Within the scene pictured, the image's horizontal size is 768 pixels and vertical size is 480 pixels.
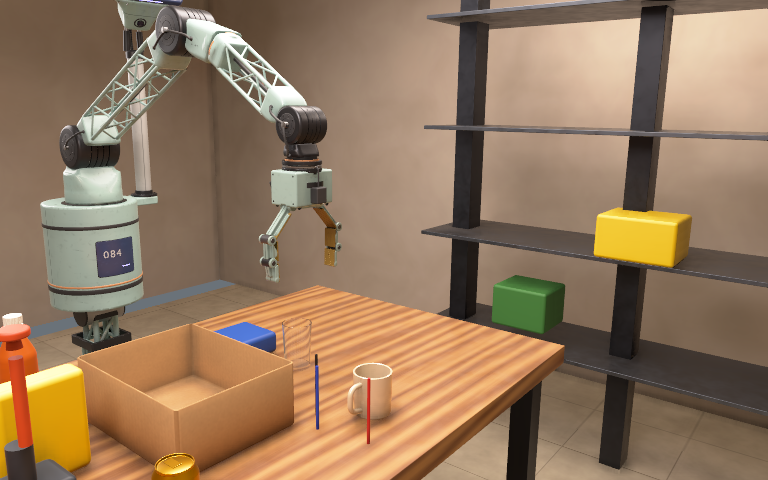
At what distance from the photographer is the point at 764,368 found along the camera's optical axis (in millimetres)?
2199

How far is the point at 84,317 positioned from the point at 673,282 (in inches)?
96.49

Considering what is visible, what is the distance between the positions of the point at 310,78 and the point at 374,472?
10.814 feet

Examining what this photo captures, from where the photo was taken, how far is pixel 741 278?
1.868 metres

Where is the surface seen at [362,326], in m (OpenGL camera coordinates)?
(-0.062, -0.248, -1.758)

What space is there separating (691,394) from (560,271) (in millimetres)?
1194

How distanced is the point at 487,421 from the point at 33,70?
3511 millimetres

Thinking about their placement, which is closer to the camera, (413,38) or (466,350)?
(466,350)

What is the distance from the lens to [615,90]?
2.842 meters

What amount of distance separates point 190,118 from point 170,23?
10.256 feet

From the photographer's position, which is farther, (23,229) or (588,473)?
(23,229)

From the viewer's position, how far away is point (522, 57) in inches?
121.60

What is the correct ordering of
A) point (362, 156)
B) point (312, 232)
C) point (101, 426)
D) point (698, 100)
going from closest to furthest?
point (101, 426)
point (698, 100)
point (362, 156)
point (312, 232)

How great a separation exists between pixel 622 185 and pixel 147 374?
7.642 feet

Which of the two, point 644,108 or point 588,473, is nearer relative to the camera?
point 644,108

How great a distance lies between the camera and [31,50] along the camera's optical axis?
3576mm

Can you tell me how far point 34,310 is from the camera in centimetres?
378.9

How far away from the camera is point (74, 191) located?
1.929m

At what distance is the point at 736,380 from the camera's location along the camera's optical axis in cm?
209.6

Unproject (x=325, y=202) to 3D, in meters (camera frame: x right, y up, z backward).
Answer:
(-0.130, 0.083, -1.362)

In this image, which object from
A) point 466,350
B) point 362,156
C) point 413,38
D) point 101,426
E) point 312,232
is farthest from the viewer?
point 312,232

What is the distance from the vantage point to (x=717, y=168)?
8.652ft

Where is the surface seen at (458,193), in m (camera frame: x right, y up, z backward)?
(0.315, 0.196, -2.594)
